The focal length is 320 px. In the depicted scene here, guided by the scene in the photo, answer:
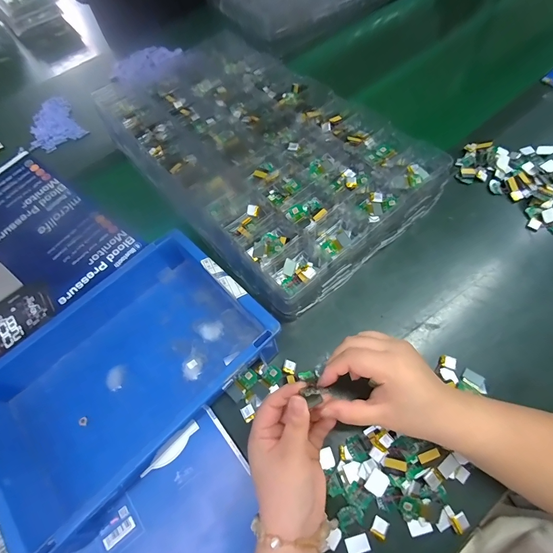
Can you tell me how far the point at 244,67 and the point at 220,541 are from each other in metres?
0.734

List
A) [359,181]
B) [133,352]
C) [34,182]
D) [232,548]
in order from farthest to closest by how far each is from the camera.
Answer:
1. [34,182]
2. [359,181]
3. [133,352]
4. [232,548]

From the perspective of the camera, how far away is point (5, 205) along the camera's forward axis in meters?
0.561

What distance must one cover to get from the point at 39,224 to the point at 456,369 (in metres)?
0.659

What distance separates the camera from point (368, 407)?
287 millimetres

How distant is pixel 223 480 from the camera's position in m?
0.346

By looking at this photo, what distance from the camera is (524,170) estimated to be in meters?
0.502

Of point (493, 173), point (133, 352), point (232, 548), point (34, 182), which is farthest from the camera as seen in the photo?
point (34, 182)

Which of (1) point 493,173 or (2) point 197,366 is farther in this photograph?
(1) point 493,173

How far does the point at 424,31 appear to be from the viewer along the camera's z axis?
132.9 centimetres

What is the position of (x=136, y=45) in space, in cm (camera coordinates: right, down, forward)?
(-40.3, -66.8, 93.7)

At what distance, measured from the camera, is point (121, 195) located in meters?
0.554

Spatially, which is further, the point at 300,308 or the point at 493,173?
the point at 493,173

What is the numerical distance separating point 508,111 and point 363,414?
1.966 ft

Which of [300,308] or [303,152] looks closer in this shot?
[300,308]

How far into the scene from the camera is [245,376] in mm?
382

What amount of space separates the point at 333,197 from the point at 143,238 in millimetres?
302

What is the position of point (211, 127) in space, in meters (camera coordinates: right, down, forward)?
(-0.111, -0.253, 0.550)

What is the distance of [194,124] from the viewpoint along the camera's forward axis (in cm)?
56.0

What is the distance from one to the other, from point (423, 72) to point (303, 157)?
135.5 centimetres

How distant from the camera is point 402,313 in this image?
1.380 feet

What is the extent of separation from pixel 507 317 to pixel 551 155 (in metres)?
0.302

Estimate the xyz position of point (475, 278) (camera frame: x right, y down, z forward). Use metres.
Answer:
(0.268, 0.003, 0.434)
